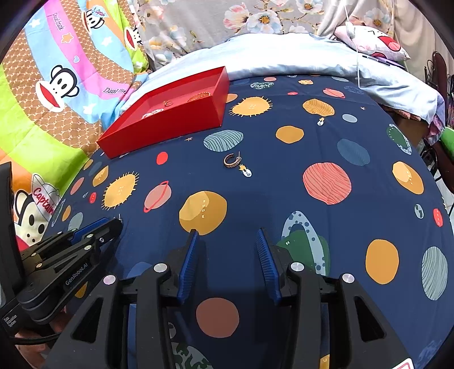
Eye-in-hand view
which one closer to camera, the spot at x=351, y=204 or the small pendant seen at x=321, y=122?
Should be the spot at x=351, y=204.
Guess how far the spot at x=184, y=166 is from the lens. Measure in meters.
Looks like 0.202 m.
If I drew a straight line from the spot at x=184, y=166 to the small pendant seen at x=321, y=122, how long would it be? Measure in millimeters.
Just about 185 mm.
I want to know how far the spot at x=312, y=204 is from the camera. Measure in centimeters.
About 13.0 cm.
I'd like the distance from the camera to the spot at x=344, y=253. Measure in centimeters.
I'd estimate 9.8 cm.
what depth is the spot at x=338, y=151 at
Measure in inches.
6.2 in.
